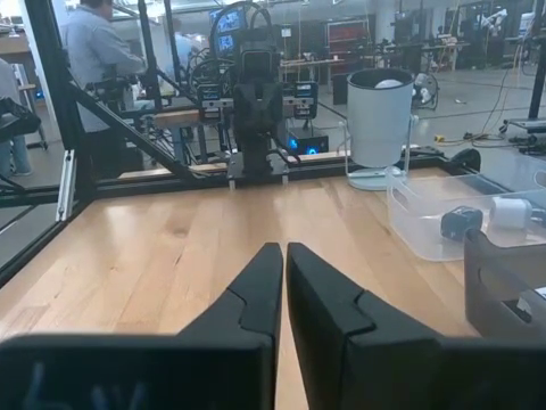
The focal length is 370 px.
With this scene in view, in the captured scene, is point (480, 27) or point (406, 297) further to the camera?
point (480, 27)

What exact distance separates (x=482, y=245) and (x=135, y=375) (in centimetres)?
37.3

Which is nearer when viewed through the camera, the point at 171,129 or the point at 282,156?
the point at 282,156

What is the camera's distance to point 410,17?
12.837 ft

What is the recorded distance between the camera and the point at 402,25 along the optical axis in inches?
153.66

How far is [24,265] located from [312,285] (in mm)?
571

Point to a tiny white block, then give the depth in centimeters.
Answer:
[511, 213], 49.5 centimeters

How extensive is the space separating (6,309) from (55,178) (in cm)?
46.6

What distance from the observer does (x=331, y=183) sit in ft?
2.423

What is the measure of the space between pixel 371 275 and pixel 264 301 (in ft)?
1.272

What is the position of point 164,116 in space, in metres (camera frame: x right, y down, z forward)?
(-0.552, -0.446, 1.837)

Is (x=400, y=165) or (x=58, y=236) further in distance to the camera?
(x=400, y=165)

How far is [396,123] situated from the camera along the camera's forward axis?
2.108ft

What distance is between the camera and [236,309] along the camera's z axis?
0.216 feet

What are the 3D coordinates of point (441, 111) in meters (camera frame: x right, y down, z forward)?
(1.731, -0.968, 3.952)

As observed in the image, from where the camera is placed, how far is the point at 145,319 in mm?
380

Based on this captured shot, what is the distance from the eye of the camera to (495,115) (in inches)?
153.37

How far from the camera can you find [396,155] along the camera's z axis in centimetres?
68.3
